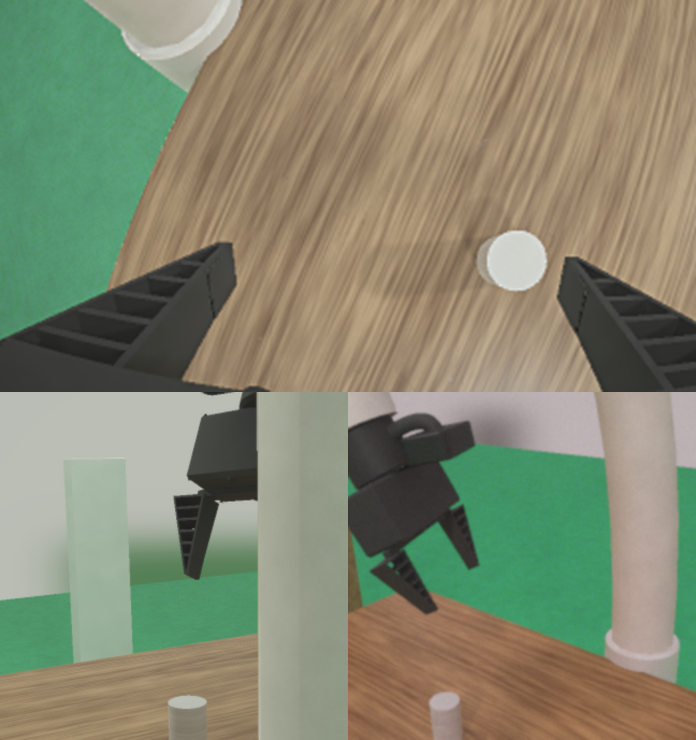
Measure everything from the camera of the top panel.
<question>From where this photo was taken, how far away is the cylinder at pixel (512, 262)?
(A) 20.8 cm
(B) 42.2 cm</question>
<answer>A</answer>
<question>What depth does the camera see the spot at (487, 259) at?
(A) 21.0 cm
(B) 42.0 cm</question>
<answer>A</answer>
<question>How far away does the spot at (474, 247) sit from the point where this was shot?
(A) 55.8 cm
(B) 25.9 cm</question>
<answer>B</answer>
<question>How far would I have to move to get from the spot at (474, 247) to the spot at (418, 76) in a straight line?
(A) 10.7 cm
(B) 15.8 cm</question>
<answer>A</answer>
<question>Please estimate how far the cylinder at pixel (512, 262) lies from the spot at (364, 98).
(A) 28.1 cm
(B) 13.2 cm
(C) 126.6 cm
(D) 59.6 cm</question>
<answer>B</answer>
